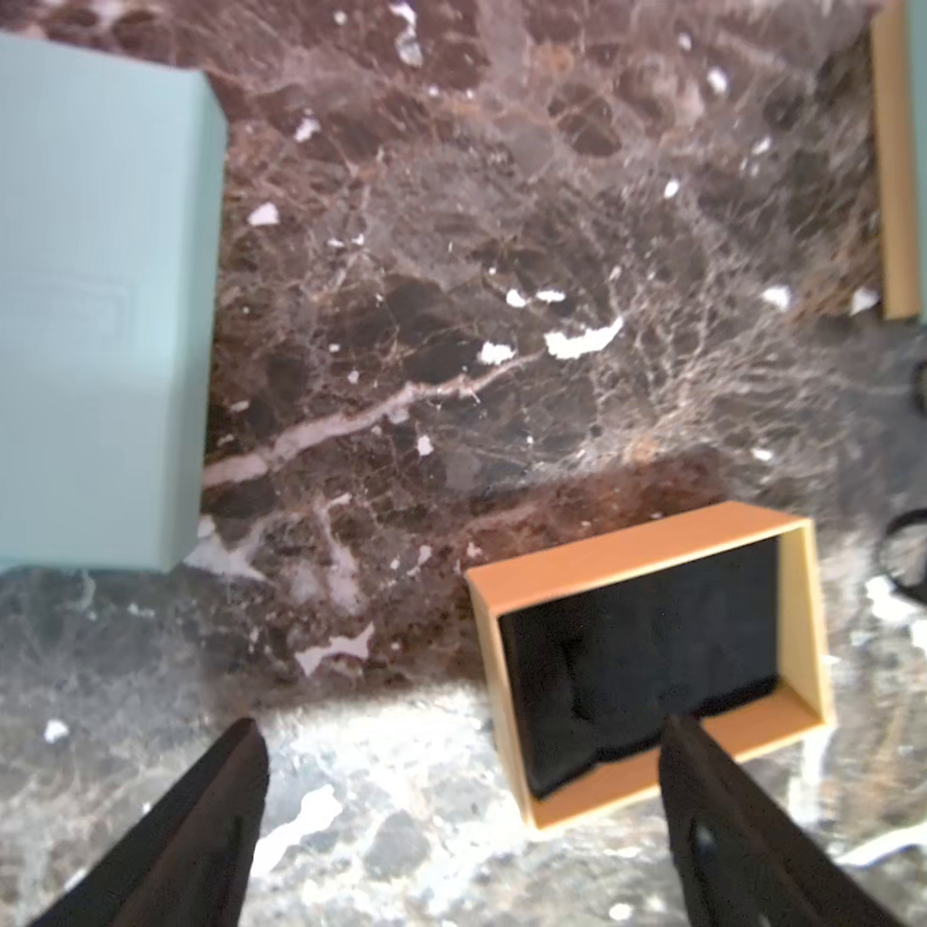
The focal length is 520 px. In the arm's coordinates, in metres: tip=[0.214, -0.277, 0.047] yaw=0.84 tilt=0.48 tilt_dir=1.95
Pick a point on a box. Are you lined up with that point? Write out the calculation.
Box: pixel (628, 558)
Going straight down, the gripper lands at: (426, 659)
Gap right in the image ≈ 0.042 m
Gap up in the image ≈ 0.027 m
Image right, in the arm's axes = (cos(yaw), sin(yaw)) = (cos(0.84), sin(0.84)) = (0.667, 0.745)
Image up, in the arm's axes = (-sin(yaw), cos(yaw)) = (-0.745, 0.667)
Move = gap right * image right + gap up * image up = 0.042 * (0.667, 0.745) + 0.027 * (-0.745, 0.667) = (0.008, 0.049) m
Goal = tip + move = (0.214, -0.277) + (0.008, 0.049) = (0.222, -0.228) m
Distance to move = sqrt(0.008^2 + 0.049^2) = 0.050 m
Lined up (within 0.02 m)? 0.050 >= 0.02, so no
